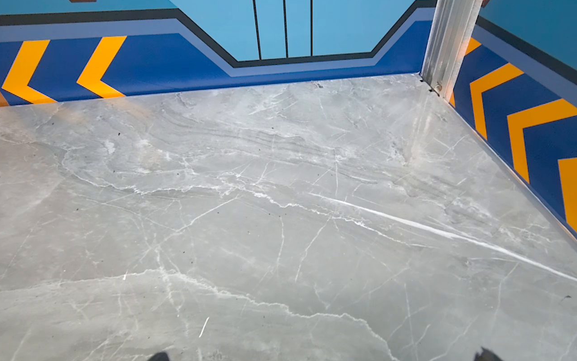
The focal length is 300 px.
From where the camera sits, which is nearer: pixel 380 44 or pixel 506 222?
pixel 506 222

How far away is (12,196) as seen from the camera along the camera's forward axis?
0.286 metres

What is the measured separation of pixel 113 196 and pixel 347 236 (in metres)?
0.202

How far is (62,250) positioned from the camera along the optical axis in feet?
0.794

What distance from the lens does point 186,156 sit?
1.029ft

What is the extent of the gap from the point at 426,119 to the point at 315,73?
0.184m

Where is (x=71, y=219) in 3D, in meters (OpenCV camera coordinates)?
(-0.171, 0.030, 0.263)

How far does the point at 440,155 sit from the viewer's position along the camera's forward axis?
0.969ft

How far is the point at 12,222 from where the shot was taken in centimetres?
26.4

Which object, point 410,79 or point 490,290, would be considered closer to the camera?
point 490,290

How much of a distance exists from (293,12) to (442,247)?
331 mm

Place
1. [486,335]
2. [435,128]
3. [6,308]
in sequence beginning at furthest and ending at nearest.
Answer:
[435,128]
[6,308]
[486,335]

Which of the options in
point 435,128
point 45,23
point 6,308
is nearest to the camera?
point 6,308

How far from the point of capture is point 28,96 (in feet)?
1.415

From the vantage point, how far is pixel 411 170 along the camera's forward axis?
0.282m

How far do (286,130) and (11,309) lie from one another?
0.820ft

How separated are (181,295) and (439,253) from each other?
18.6cm

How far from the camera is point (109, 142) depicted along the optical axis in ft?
1.105

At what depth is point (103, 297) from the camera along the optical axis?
21.2 cm

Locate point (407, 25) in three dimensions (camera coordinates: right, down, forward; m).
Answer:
(0.173, -0.208, 0.426)

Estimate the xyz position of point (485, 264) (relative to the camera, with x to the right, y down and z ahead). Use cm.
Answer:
(14.6, 5.8, 20.6)

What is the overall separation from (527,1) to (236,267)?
38.9 cm

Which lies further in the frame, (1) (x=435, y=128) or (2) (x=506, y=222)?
(1) (x=435, y=128)
